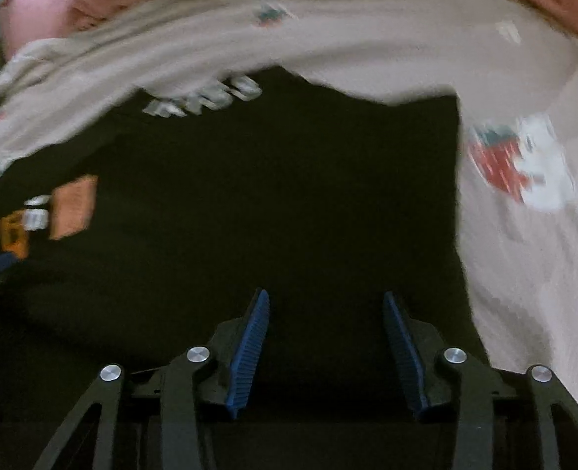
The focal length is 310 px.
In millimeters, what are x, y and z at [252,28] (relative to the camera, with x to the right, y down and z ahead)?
(-47, -223, 275)

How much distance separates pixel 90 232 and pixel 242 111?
0.428 ft

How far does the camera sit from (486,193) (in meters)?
0.15

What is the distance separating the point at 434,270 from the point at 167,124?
0.20 metres

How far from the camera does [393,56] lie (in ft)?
0.70

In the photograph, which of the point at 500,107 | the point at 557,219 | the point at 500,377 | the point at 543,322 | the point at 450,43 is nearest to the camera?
the point at 500,377

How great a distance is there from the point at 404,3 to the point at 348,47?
0.16 metres

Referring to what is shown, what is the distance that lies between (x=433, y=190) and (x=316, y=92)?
0.11 metres

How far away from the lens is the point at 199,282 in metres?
0.14

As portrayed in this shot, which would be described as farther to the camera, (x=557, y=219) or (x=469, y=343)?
(x=557, y=219)

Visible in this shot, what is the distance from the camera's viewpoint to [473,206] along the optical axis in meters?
0.15

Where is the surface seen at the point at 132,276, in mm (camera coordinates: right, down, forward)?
(-85, 23, 147)

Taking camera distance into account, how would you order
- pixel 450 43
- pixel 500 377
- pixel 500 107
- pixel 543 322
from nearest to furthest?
pixel 500 377 < pixel 543 322 < pixel 500 107 < pixel 450 43

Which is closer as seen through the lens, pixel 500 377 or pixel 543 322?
pixel 500 377

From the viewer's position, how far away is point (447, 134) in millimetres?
145

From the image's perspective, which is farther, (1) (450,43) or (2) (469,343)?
(1) (450,43)

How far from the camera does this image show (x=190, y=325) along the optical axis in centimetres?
13.1

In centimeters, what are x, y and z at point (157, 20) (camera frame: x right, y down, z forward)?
(-21.1, -31.5, 34.4)

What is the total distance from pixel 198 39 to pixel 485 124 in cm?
30.2

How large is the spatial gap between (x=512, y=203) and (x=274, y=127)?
0.15 m

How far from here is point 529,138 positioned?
161 millimetres

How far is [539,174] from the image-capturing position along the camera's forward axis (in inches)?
5.84

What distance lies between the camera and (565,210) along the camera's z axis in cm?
13.2
